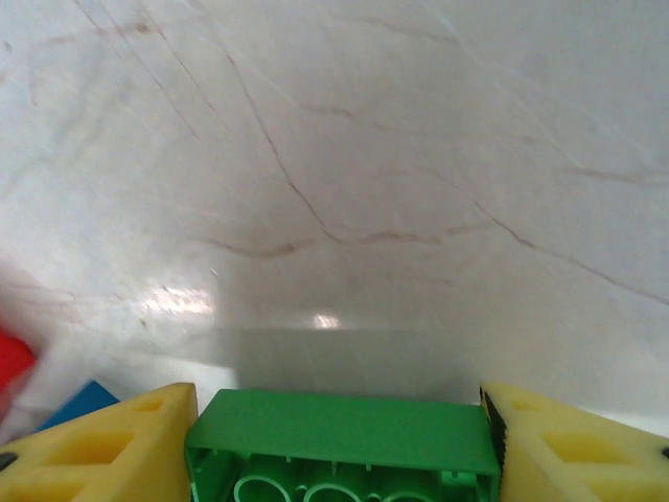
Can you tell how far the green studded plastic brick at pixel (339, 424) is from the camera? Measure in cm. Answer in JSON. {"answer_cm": 8.2}
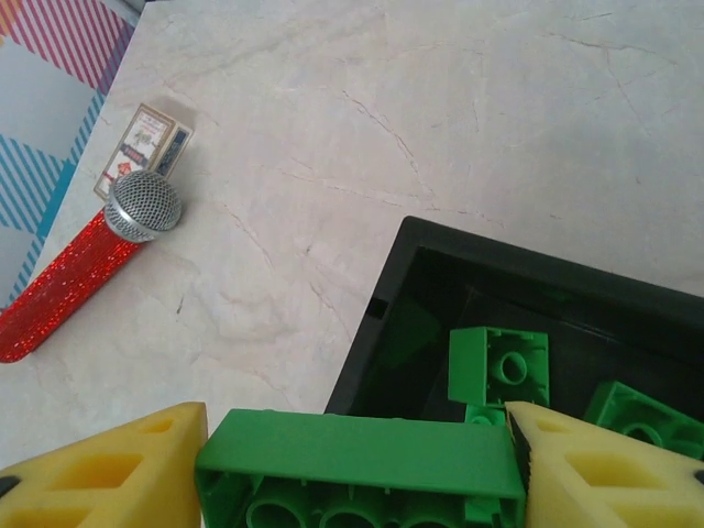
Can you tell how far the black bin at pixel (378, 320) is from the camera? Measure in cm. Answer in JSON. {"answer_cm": 15.0}
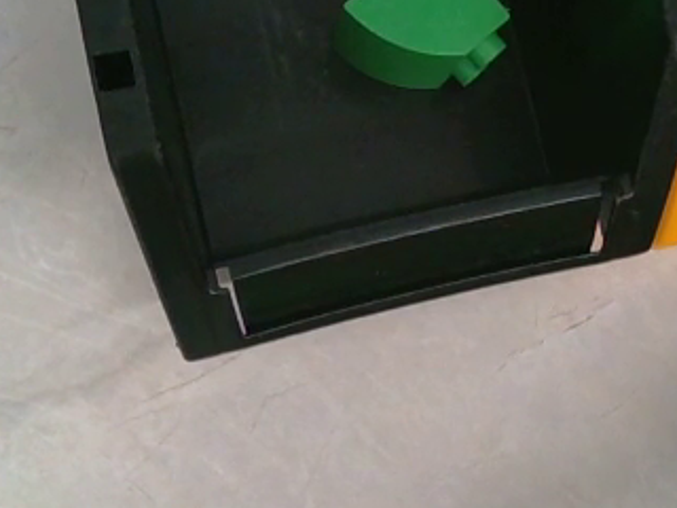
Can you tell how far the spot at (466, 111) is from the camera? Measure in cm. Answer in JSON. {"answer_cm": 23.7}
